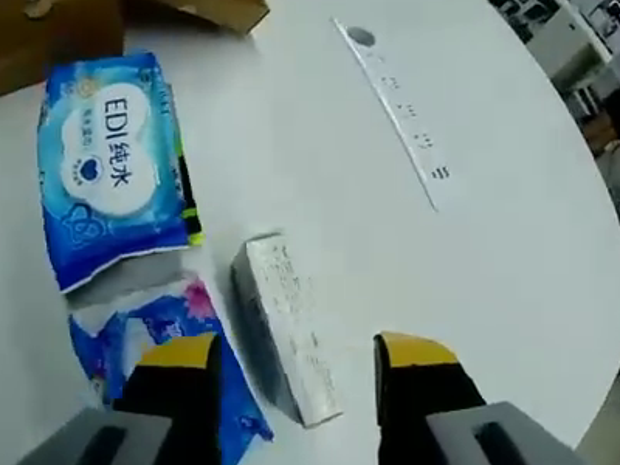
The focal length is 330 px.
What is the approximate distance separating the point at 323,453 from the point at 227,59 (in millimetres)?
375

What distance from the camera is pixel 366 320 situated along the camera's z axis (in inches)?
10.25

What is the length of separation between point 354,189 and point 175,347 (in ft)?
0.747

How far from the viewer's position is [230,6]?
251mm

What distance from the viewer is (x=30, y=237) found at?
18.9 cm

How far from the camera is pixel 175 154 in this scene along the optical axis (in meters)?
0.213

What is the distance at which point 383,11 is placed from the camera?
42.0 cm

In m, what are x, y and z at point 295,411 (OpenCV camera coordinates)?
(-0.008, 0.105, 0.170)

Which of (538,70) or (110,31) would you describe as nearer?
(110,31)

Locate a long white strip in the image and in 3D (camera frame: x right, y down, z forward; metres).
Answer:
(397, 107), at (0.103, -0.143, 0.349)

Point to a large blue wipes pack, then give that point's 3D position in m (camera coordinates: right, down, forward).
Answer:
(110, 169), at (-0.138, -0.040, 0.194)

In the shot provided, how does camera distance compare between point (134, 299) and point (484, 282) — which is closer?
point (134, 299)

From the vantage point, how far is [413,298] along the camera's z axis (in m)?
0.280

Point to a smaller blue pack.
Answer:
(163, 335)

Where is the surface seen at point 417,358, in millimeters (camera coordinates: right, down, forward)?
(32, 38, 88)

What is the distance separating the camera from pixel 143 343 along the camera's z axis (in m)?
0.157

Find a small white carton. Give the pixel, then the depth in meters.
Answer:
(289,324), 0.178 meters

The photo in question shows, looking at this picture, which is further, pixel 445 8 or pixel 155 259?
pixel 445 8

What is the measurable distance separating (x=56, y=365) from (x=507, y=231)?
1.543 feet

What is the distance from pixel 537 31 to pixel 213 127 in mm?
3074

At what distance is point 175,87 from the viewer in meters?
0.269
